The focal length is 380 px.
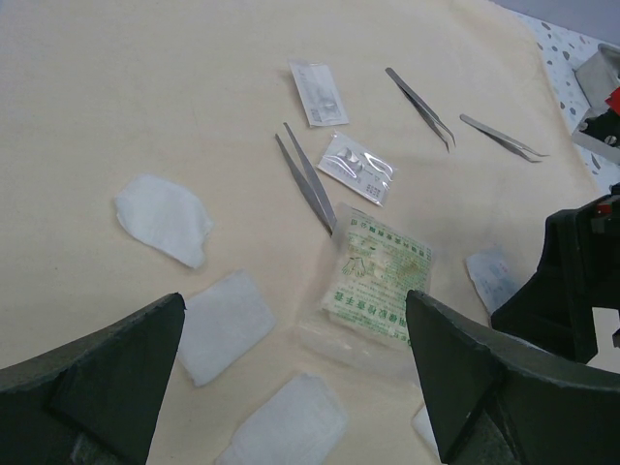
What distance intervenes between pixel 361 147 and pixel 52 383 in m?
0.314

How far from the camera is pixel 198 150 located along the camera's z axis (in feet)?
0.937

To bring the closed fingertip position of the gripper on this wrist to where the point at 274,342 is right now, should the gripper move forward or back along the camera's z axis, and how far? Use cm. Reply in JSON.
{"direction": "forward", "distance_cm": 9.8}

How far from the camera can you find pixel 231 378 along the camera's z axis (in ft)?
0.746

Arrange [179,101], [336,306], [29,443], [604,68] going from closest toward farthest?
[29,443] → [336,306] → [179,101] → [604,68]

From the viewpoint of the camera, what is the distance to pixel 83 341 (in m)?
0.095

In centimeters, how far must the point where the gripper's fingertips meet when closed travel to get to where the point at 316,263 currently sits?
13.4

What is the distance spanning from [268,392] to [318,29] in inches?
14.22

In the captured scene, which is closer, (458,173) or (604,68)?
(458,173)

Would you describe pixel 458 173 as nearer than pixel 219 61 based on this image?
No

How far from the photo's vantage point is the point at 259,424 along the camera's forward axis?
8.70 inches

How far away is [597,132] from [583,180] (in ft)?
0.934

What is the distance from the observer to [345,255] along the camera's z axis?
0.276 meters

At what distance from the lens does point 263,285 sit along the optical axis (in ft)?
0.853

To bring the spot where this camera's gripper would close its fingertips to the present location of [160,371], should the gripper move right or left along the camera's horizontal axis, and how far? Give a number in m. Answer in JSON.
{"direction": "left", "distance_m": 0.043}

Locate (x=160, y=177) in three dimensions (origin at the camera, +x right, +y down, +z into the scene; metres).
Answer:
(-0.110, -0.041, 0.265)

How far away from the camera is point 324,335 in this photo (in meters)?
0.260

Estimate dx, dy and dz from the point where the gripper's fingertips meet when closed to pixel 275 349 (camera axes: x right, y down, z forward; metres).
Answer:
(-0.018, 0.049, 0.096)

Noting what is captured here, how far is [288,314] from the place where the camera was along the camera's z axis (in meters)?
0.258

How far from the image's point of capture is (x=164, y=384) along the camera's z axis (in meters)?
0.126

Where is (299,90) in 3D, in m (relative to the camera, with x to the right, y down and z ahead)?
(-0.015, -0.133, 0.346)

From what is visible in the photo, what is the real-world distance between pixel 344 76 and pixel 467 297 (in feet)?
0.811

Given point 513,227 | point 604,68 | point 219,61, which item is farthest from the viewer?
point 604,68

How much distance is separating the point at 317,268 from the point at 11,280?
0.609ft

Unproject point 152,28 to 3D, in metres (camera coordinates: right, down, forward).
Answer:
(-0.140, -0.177, 0.320)

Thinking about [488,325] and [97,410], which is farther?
[488,325]

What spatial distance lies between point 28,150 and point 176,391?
18.1 centimetres
